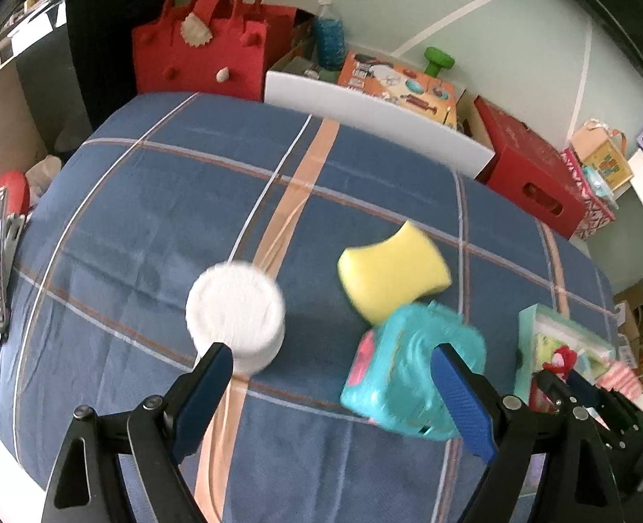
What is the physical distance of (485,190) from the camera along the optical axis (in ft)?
1.253

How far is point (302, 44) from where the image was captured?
1.503ft

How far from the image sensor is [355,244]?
272mm

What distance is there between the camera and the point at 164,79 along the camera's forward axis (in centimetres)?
37.3

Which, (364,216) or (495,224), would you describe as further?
(495,224)

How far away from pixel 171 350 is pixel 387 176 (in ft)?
1.010

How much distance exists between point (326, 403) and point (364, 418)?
0.035 m

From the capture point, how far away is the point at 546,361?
0.225 m

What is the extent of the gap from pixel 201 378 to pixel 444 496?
25.3cm

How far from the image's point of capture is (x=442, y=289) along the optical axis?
24.5 cm

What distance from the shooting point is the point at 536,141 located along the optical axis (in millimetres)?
495

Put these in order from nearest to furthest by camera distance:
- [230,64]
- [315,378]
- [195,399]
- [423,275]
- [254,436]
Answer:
[195,399] → [254,436] → [315,378] → [423,275] → [230,64]

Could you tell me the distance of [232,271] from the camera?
135 millimetres

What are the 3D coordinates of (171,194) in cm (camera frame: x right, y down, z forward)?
(-15.9, -7.2, 25.4)

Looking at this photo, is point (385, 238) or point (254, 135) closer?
point (385, 238)

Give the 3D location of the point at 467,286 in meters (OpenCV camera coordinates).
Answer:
(0.165, 0.028, 0.278)

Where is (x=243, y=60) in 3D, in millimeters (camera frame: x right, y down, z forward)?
(-129, -327, 345)

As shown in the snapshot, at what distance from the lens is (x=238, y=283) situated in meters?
0.133

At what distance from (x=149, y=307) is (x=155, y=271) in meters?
0.034

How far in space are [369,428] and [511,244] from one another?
32.3 cm

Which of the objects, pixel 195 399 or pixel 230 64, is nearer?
pixel 195 399

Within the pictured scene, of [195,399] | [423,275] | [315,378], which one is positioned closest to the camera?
[195,399]

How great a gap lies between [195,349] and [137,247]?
0.116 m
